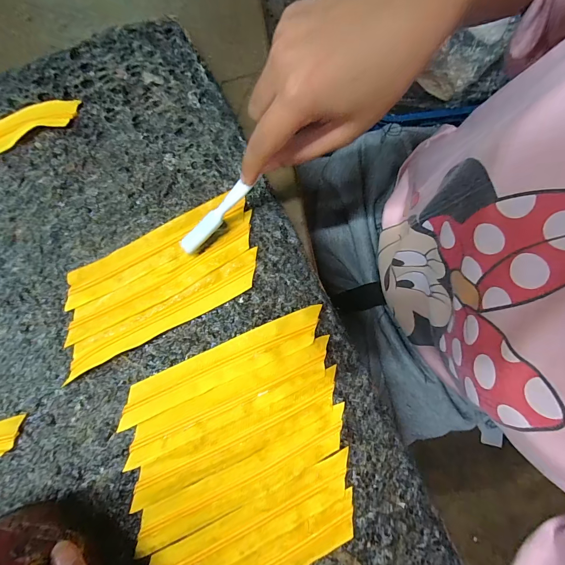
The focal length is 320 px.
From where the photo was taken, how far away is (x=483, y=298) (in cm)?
22.8

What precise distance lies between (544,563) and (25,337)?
0.431m

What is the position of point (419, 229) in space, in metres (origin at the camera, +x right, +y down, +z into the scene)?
(0.126, -0.048, 0.293)

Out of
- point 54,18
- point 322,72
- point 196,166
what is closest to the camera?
point 322,72

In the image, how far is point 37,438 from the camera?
24.8cm

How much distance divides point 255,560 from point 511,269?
27.0 centimetres

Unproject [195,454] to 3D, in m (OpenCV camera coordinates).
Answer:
(-0.066, 0.131, 0.243)

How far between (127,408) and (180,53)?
32.6 centimetres

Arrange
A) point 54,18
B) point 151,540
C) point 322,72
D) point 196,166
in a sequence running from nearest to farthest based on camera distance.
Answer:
point 322,72 → point 151,540 → point 196,166 → point 54,18

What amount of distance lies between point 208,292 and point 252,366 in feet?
0.234

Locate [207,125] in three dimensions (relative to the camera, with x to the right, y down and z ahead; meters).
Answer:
(-0.070, -0.146, 0.295)

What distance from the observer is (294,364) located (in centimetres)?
25.3

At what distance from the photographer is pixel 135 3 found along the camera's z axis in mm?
329

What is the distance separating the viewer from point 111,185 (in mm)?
284

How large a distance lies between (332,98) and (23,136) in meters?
0.288

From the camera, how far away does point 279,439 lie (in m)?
0.246

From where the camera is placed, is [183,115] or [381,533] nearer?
[381,533]

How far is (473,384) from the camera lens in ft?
0.765

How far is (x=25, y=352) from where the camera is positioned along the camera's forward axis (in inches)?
10.21

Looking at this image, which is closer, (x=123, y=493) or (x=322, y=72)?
(x=322, y=72)

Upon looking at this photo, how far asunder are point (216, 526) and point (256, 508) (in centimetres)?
3.2

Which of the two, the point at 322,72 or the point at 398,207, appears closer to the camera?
the point at 322,72

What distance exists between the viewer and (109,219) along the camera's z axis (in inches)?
10.97
